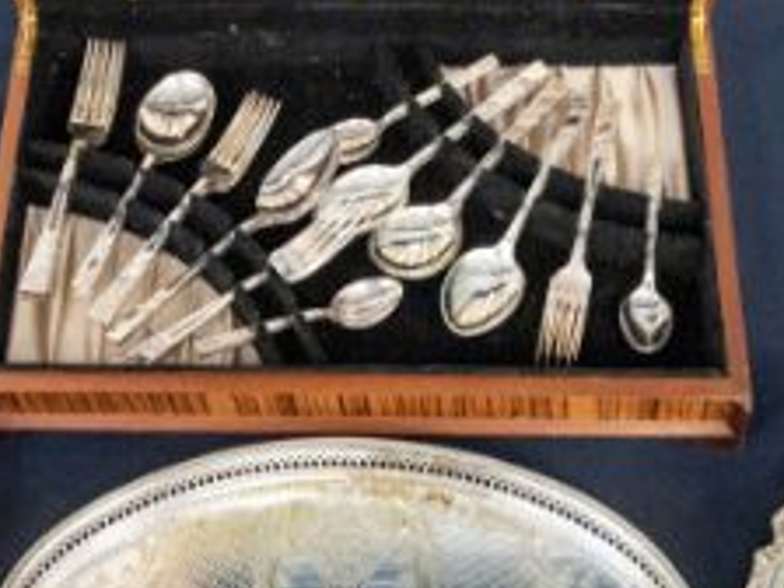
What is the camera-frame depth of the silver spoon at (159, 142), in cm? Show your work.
Edges: (180, 69), (89, 301)
Physical size across the line of sight ≈ 17.3 cm
Apparent size = sqrt((180 - 89)^2 + (301 - 69)^2) = 249 px
Focal length ≈ 1780 px
Depth = focal length * physical size / apparent size = 1780 * 17.3 / 249 = 123.7 cm
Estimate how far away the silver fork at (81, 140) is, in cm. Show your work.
Edges: (112, 40), (36, 300)
Physical size across the line of sight ≈ 18.7 cm
Apparent size = sqrt((112 - 36)^2 + (300 - 40)^2) = 271 px
Depth = focal length * physical size / apparent size = 1780 * 18.7 / 271 = 122.8 cm
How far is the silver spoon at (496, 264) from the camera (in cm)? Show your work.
Edges: (588, 111), (443, 322)
Physical size across the line of sight ≈ 16.7 cm
Apparent size = sqrt((588 - 443)^2 + (322 - 111)^2) = 256 px
Depth = focal length * physical size / apparent size = 1780 * 16.7 / 256 = 116.1 cm
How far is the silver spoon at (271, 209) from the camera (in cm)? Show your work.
Edges: (114, 344), (340, 138)
Physical size across the line of sight ≈ 20.8 cm
Apparent size = sqrt((340 - 114)^2 + (344 - 138)^2) = 306 px
Depth = focal length * physical size / apparent size = 1780 * 20.8 / 306 = 121.0 cm
